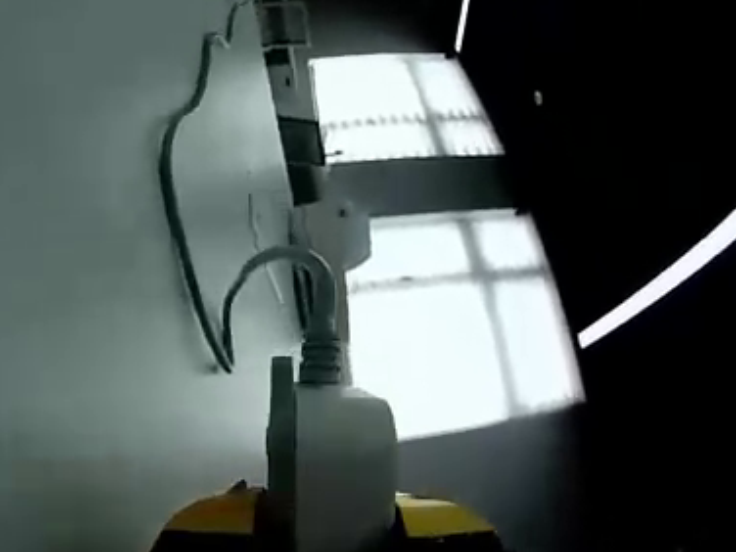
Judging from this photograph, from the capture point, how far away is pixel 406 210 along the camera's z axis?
136.55 inches

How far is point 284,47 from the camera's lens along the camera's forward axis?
3.020m

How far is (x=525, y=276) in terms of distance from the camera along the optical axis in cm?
335.1

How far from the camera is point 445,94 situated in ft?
13.677

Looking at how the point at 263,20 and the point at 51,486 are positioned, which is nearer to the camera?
the point at 51,486

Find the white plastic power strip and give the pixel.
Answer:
(331, 482)

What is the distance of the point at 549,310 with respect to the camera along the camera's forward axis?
3.249 metres

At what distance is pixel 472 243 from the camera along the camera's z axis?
344.0 cm

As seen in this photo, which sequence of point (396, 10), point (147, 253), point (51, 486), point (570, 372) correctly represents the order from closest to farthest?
point (51, 486) < point (147, 253) < point (570, 372) < point (396, 10)

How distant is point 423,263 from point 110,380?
325.6 centimetres

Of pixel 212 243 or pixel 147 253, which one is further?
pixel 212 243

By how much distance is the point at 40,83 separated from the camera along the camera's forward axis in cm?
9.8

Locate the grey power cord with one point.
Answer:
(175, 208)

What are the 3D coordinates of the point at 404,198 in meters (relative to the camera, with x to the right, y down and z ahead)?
(0.318, -0.666, 3.514)

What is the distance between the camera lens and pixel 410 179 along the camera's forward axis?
3600 millimetres

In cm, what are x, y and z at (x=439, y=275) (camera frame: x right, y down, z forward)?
(58.0, -1.2, 331.3)

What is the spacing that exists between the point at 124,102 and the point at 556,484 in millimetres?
3474

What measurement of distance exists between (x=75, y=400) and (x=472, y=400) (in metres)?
3.101

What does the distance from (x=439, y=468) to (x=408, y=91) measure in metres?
3.666
